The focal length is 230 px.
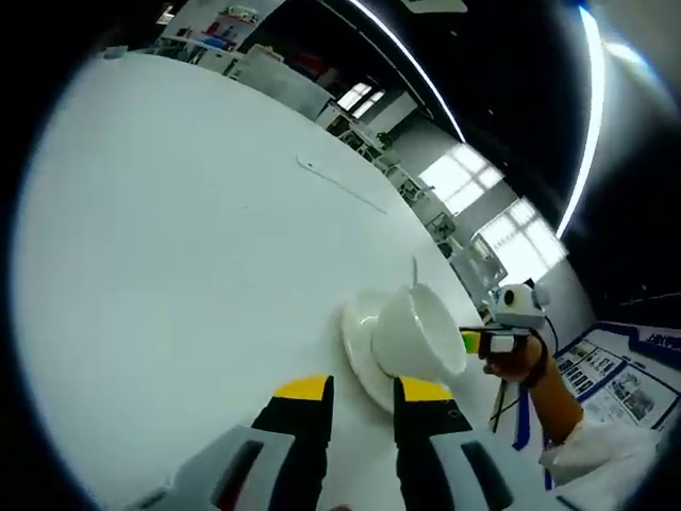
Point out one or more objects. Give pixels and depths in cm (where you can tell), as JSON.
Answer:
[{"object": "cup", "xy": [418, 332], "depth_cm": 15.2}, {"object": "plain white table", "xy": [161, 212]}]

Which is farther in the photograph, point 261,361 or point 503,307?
point 503,307

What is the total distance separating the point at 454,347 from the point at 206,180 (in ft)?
0.99

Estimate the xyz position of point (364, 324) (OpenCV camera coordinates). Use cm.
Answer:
(0.7, 4.7, 22.0)

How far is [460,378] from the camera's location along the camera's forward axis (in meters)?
0.32

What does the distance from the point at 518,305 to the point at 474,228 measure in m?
4.80

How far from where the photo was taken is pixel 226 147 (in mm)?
231

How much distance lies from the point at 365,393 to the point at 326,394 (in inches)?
3.68

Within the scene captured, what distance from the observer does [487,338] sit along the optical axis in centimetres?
23.1

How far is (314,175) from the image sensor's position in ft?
1.28

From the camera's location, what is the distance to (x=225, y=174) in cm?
20.2

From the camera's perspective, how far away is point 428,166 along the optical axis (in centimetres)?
505.0

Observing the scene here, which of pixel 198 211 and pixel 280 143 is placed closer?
pixel 198 211

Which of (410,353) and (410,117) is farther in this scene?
(410,117)

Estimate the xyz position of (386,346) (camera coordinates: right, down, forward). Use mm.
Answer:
(24, 56, 173)

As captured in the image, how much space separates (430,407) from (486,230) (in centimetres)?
495.2

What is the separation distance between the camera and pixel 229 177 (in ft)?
0.67

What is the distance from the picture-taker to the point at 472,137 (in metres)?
3.89
